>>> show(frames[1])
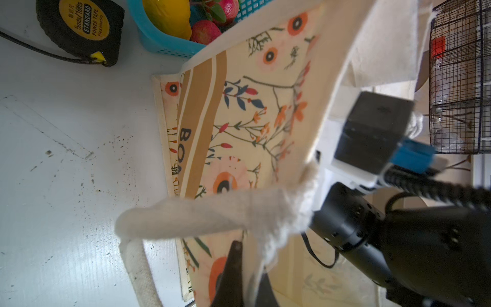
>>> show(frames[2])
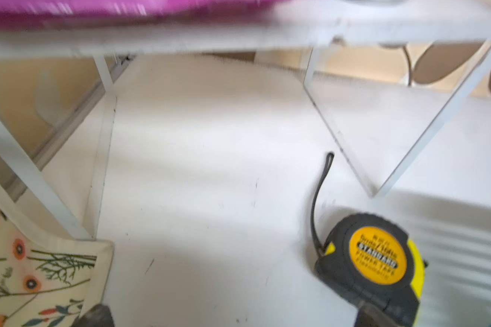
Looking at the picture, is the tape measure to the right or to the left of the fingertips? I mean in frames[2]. Right
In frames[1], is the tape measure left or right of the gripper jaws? Left
